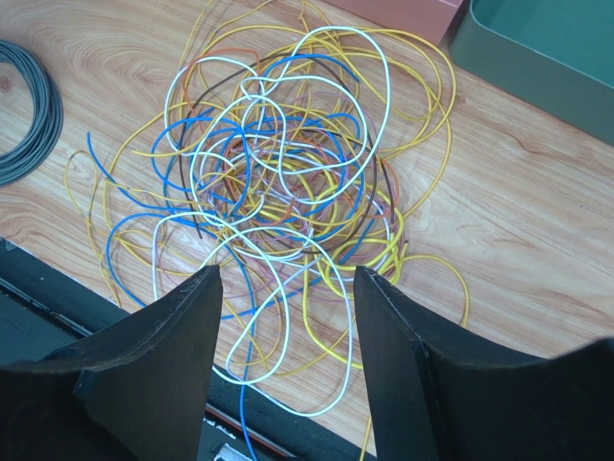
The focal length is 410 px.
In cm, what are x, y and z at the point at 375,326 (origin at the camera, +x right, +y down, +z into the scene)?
(1.8, 2.5, 10.9)

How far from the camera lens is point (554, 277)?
0.969 feet

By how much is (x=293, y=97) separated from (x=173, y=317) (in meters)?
0.253

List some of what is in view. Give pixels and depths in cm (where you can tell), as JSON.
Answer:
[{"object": "tabletop", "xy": [557, 221], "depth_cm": 29.7}, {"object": "cables", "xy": [288, 191]}]

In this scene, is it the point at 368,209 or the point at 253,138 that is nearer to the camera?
the point at 368,209

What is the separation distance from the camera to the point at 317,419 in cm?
30.4

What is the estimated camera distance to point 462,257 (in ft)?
0.987

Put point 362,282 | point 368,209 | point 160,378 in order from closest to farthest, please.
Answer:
point 160,378, point 362,282, point 368,209

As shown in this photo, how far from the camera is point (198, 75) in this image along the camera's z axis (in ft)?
1.055

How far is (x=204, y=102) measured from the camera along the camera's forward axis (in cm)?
31.4

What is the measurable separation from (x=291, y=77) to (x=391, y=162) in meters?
0.095

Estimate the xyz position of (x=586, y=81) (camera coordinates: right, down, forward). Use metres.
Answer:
(0.162, -0.087, 0.245)

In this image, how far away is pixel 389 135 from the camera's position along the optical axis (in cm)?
30.8

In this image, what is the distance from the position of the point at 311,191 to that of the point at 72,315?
0.225m

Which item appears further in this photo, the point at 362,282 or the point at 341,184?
the point at 341,184

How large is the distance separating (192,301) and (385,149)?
23.2 cm

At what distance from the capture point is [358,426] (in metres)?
0.302

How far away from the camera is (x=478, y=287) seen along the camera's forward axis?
0.299 m
